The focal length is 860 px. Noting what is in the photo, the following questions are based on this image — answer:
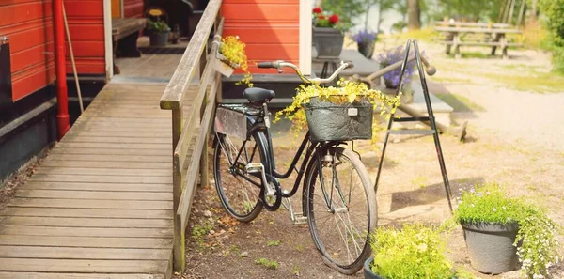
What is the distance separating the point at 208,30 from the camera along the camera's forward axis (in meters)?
6.40

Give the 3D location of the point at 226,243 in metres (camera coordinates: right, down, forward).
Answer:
(-0.39, 0.73, 6.00)

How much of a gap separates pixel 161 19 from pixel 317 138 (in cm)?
888

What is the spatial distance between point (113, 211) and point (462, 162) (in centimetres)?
427

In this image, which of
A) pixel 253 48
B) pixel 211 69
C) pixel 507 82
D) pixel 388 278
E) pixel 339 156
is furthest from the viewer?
pixel 507 82

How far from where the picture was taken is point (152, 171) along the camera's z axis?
21.2ft

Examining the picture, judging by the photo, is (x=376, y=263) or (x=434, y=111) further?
(x=434, y=111)

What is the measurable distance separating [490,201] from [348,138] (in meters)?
1.05

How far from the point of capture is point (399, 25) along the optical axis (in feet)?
103

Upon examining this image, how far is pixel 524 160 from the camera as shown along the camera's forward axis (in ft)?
29.3

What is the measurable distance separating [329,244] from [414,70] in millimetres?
5005

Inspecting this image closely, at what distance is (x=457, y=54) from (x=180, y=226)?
15.7 metres

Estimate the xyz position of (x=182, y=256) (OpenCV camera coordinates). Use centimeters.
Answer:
(-61, 72, 526)

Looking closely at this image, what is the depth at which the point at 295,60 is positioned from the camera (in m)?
9.12

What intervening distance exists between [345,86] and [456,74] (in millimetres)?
11746

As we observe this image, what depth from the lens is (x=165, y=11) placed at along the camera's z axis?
44.6ft

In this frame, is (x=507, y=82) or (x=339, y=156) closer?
(x=339, y=156)

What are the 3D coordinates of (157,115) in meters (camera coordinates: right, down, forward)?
(-1.11, -0.22, 7.62)

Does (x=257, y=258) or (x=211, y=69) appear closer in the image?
(x=257, y=258)

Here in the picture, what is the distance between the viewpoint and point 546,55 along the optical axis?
20.1 m

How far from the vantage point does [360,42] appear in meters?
14.6

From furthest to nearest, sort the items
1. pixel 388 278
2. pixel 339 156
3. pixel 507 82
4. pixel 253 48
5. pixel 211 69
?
pixel 507 82 → pixel 253 48 → pixel 211 69 → pixel 339 156 → pixel 388 278

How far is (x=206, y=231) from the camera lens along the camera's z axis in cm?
621
